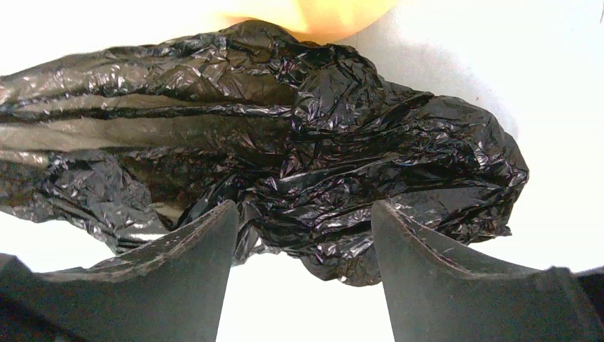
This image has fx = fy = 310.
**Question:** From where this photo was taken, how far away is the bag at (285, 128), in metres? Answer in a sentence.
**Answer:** That's 0.234 metres.

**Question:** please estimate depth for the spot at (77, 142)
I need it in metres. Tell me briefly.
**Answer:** Roughly 0.221 metres.

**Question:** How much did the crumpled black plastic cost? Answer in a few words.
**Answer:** Can't tell from the photo.

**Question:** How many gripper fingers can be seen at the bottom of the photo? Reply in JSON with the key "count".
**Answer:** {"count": 2}

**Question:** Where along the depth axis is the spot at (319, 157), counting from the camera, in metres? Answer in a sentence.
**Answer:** It's roughly 0.224 metres from the lens.

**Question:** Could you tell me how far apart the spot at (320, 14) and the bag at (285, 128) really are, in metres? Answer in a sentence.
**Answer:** That's roughly 0.105 metres.

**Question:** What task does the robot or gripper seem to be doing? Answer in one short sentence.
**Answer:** It seems to be reaching to pick up or handle a crumpled black plastic bag.

